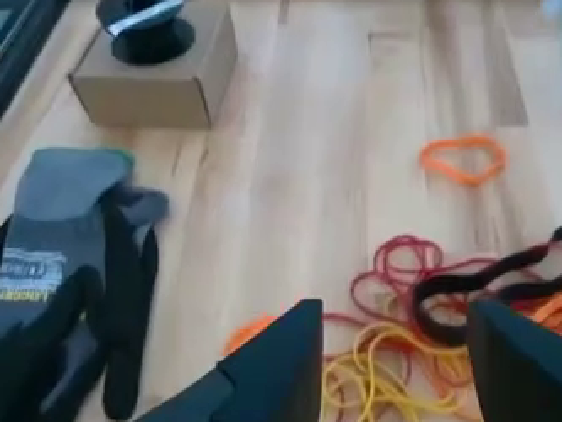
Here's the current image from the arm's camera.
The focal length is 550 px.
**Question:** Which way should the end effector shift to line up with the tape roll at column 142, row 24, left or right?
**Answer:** left

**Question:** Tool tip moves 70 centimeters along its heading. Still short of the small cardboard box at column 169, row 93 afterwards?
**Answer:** no

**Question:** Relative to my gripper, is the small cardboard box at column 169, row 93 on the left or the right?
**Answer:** left

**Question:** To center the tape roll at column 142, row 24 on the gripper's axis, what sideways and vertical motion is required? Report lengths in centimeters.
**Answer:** 16.5 centimeters left; 6.3 centimeters up

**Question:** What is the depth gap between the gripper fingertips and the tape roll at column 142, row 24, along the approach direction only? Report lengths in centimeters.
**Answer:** ~33.1 centimeters

